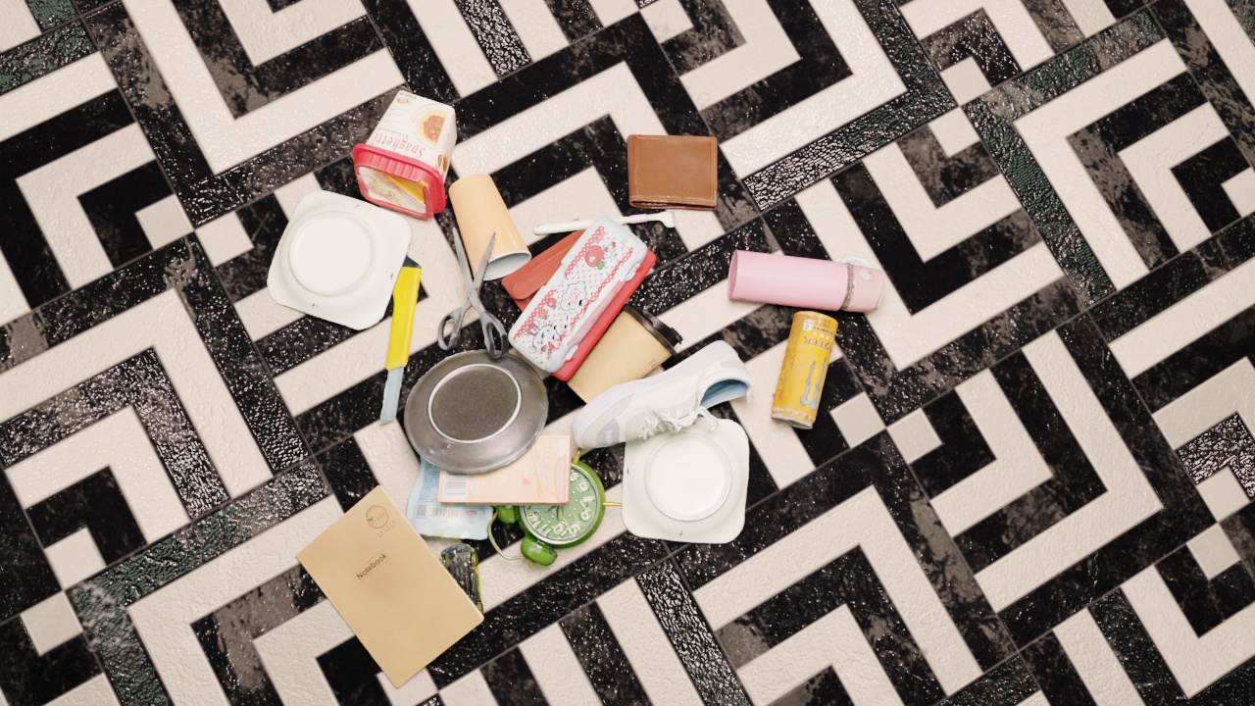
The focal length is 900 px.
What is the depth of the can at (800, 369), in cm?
117.1
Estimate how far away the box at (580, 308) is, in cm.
112.6
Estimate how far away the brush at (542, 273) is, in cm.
116.0
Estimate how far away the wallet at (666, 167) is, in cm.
121.1
